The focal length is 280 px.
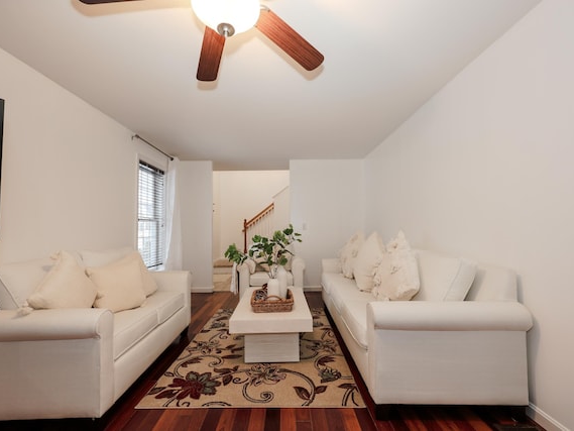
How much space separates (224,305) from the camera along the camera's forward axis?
13.6 ft

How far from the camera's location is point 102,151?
119 inches

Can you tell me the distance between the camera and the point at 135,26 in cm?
169

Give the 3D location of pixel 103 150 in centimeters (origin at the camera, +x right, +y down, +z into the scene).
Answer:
(-200, -70, 303)

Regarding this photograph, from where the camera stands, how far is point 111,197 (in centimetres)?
318

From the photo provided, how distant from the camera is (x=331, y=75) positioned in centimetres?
223

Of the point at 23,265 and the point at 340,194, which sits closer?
the point at 23,265

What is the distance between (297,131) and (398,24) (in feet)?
6.49

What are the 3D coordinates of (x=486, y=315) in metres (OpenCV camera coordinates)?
(1.12, 0.56, 1.57)

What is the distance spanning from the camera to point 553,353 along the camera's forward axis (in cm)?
152

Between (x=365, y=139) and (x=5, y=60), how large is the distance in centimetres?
370

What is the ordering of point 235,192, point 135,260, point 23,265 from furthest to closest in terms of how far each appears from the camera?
point 235,192
point 135,260
point 23,265

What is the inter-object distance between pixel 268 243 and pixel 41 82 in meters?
2.33

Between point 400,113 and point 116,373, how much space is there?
3376 mm

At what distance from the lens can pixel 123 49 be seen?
1.91m

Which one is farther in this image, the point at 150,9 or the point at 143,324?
the point at 143,324

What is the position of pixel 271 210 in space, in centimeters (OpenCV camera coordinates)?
(-42, -14, 774)

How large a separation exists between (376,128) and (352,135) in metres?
0.35

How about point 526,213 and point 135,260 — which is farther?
point 135,260

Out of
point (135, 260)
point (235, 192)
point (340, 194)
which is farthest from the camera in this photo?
point (235, 192)

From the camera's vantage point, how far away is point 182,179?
512 cm

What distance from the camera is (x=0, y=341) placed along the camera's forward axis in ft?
4.87

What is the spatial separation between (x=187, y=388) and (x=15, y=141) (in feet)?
7.18
